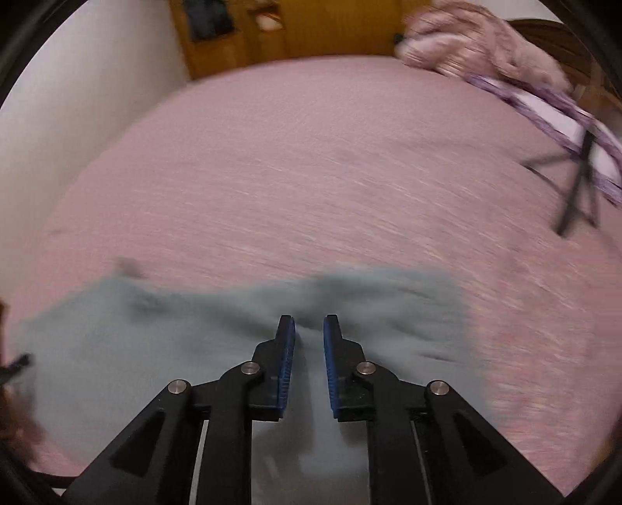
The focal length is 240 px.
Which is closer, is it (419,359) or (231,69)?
(419,359)

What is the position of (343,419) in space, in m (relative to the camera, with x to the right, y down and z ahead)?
(0.011, 0.054, 0.068)

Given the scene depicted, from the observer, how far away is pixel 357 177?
0.240m

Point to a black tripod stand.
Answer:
(579, 186)

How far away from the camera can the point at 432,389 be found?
0.214ft

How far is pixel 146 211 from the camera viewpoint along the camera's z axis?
255 mm

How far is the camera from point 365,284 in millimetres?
163

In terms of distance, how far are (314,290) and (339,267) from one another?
0.084 ft

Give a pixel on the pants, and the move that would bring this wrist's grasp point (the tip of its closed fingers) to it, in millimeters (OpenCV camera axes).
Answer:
[194,330], offset (-83, 12, 21)

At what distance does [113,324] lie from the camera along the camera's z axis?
15.7cm

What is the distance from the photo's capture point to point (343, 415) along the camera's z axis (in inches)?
2.65

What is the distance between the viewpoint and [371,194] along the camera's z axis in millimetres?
221

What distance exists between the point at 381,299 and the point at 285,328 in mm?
73

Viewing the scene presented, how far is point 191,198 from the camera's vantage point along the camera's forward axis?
0.253 m

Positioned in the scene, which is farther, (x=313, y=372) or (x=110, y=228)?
(x=110, y=228)

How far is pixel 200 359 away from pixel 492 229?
10.68 inches

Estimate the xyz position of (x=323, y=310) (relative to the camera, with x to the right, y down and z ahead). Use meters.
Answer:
(0.009, 0.032, 0.155)

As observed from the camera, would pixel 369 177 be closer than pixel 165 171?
Yes

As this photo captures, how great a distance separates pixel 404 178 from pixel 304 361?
0.683 ft
